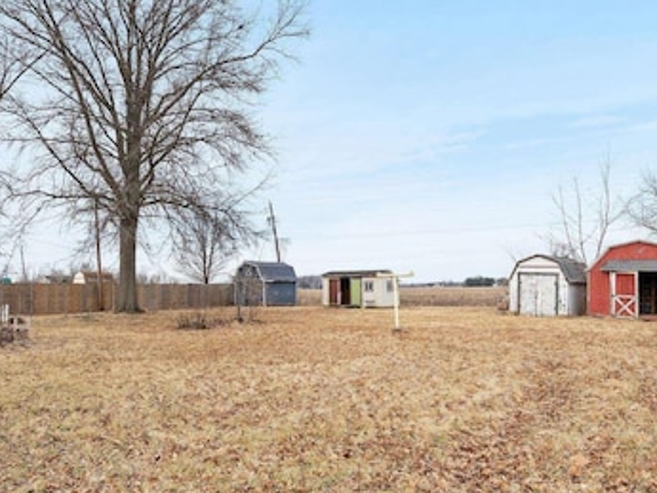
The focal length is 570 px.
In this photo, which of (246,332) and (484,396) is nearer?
(484,396)

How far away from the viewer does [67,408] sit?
7381 millimetres

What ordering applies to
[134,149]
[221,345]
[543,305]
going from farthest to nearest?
[543,305] → [134,149] → [221,345]

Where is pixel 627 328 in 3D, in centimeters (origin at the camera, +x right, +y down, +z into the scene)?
(938, 266, 1939)

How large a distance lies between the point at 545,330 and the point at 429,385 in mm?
10158

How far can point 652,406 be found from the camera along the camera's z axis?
344 inches

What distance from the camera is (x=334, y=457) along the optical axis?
6.25 meters

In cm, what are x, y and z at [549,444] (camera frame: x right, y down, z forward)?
(256, 235, 702)

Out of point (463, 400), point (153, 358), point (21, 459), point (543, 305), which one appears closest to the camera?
point (21, 459)

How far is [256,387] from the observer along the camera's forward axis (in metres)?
9.01

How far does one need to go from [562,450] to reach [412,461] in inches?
72.2

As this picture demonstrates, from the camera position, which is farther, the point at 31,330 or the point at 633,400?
the point at 31,330

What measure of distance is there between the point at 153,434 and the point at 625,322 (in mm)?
19667

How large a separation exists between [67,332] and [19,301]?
10468mm

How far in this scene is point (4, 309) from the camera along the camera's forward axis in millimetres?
14246

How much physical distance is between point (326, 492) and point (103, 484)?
2.17 metres

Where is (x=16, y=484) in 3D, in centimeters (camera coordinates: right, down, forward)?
(-302, 230, 513)

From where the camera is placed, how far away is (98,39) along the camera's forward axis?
67.2 feet

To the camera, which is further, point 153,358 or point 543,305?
point 543,305

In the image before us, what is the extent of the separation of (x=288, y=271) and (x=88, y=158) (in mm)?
20674

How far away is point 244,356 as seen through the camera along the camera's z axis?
11809 millimetres

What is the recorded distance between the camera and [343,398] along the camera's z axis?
28.0 ft

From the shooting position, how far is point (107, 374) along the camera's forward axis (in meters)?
9.45
